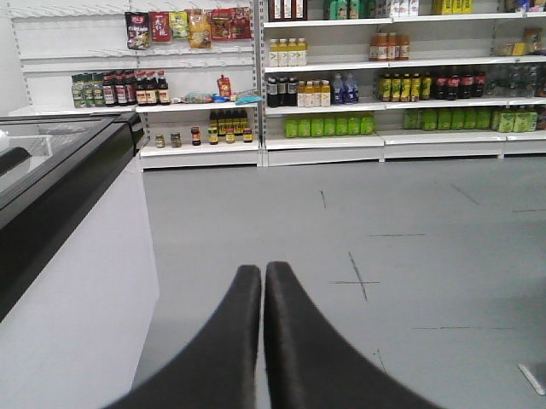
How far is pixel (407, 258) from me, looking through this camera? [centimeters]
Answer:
190.0 cm
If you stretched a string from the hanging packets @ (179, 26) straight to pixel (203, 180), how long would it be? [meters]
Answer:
1.180 m
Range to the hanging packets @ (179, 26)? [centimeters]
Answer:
314.8 cm
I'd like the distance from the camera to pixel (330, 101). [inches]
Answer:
126.0 in
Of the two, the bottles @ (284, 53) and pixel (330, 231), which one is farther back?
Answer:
the bottles @ (284, 53)
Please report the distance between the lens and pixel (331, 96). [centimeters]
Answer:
320.3 cm
